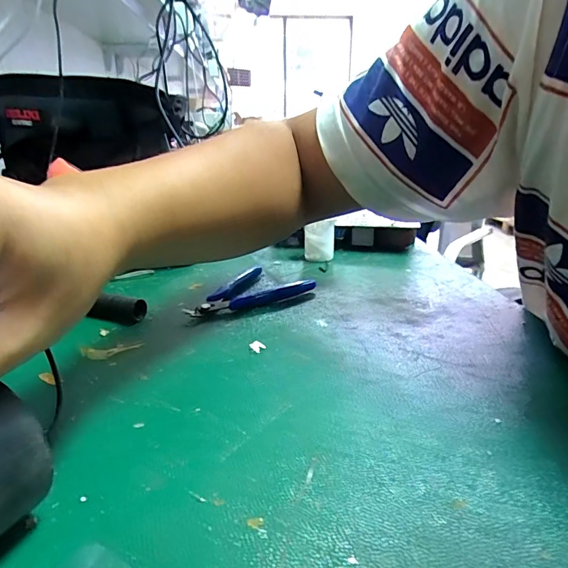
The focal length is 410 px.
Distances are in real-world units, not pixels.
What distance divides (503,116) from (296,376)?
201 mm

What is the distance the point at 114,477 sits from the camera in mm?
192

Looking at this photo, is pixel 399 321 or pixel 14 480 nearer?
pixel 14 480

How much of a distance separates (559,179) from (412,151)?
8.9 cm

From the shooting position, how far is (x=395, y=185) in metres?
0.294

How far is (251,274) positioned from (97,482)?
0.268m

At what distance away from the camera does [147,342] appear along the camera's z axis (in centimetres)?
31.0

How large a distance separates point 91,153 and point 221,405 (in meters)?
0.666

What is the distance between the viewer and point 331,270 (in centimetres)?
46.1

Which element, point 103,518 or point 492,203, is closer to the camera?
point 103,518

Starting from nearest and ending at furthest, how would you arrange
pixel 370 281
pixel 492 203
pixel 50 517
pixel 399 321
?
pixel 50 517, pixel 492 203, pixel 399 321, pixel 370 281

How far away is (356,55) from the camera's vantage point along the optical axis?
2.118m

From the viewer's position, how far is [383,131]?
0.282m

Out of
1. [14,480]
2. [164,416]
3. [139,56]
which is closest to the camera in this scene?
[14,480]

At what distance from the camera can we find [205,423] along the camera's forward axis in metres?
0.225

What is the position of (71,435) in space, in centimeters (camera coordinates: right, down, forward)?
(-11.2, 8.0, 21.7)

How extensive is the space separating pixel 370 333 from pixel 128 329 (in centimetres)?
19.3

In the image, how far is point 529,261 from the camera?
31.3 cm

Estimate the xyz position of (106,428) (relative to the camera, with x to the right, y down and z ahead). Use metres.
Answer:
(-0.096, 0.078, 0.222)

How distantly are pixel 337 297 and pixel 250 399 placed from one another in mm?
169

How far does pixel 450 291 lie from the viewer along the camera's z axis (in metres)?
0.402

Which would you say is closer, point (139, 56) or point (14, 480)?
point (14, 480)

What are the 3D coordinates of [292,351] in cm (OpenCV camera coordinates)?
(0.6, 4.9, 29.5)
